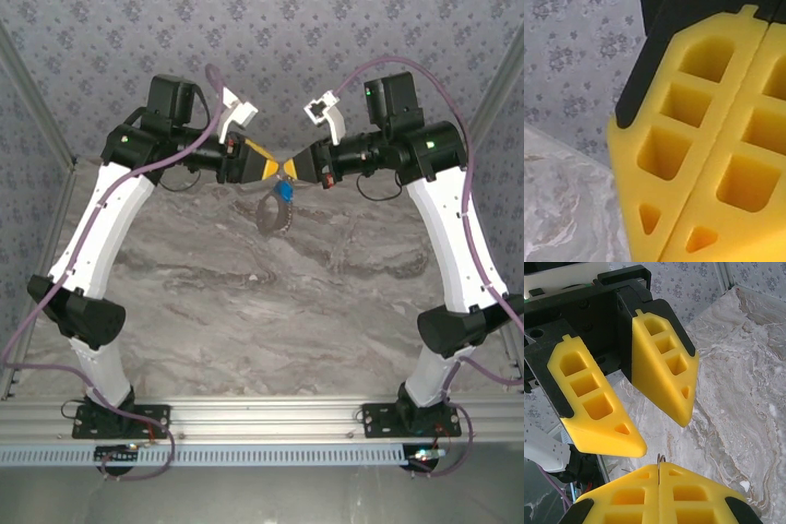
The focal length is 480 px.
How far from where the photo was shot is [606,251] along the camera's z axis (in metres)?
0.655

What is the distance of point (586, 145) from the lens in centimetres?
83.5

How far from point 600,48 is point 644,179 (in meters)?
0.643

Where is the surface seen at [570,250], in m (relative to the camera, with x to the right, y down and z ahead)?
(-0.113, 0.161, 0.620)

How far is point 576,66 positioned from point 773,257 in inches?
26.65

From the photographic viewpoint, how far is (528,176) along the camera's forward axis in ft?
2.186

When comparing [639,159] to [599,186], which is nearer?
[639,159]

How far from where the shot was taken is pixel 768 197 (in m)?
0.103

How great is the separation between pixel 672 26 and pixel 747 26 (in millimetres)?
17

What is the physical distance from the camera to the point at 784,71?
0.108m

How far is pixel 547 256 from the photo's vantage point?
0.591 m

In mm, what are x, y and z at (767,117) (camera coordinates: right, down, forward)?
(23, -3, 104)

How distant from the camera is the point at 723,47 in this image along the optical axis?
113mm

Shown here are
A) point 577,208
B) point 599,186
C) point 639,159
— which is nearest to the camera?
point 639,159

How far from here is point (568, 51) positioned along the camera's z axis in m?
0.734

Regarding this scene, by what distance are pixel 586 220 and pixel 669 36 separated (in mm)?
587

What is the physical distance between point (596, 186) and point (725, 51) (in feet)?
2.103

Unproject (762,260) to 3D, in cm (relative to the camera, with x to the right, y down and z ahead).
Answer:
(2.2, 2.6, 9.9)

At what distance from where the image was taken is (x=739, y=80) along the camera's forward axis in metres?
0.107

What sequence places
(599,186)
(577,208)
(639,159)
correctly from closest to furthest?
(639,159)
(577,208)
(599,186)

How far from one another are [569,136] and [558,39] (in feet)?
0.600

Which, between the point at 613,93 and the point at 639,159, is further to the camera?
the point at 613,93
